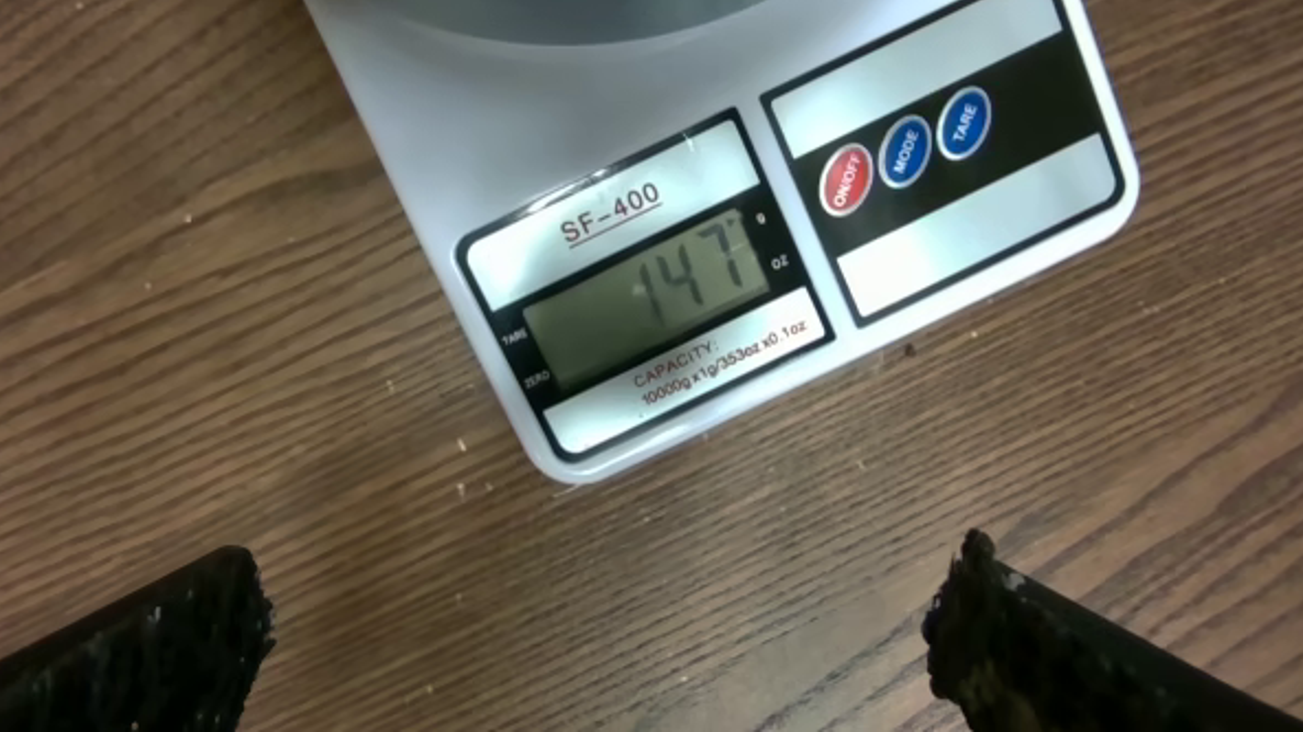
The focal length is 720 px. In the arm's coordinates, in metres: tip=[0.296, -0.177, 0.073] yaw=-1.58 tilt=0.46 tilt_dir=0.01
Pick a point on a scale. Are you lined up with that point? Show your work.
Scale: pixel (717, 201)
Going straight down, the gripper lands at: (615, 478)
Offset right in the image ≈ 0.021 m
Offset up in the image ≈ 0.064 m
Image right, in the arm's axes = (cos(yaw), sin(yaw)) = (cos(-1.58), sin(-1.58)) = (-0.009, -1.000)
Image up, in the arm's axes = (-sin(yaw), cos(yaw)) = (1.000, -0.009)
Move = offset right · image right + offset up · image up = 0.021 · (-0.009, -1.000) + 0.064 · (1.000, -0.009) = (0.064, -0.022) m
New position = tip + move = (0.296, -0.177) + (0.064, -0.022) = (0.360, -0.199) m
Distance to move = √(0.064² + (-0.022)²) = 0.068 m
Lined up (within 0.02 m)? 0.068 ≥ 0.02, so no
